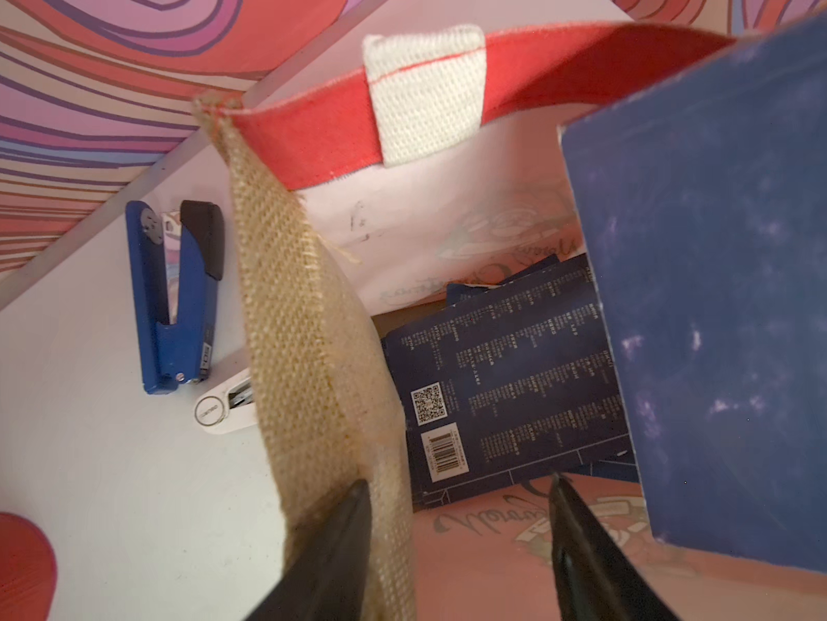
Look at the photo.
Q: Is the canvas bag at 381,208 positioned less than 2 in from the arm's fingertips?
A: no
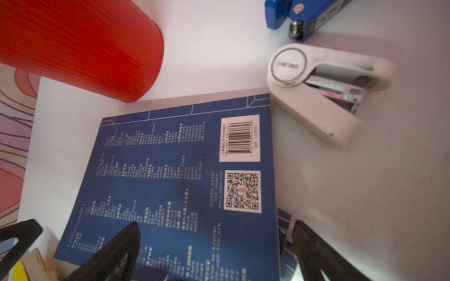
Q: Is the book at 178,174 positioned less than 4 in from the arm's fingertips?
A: yes
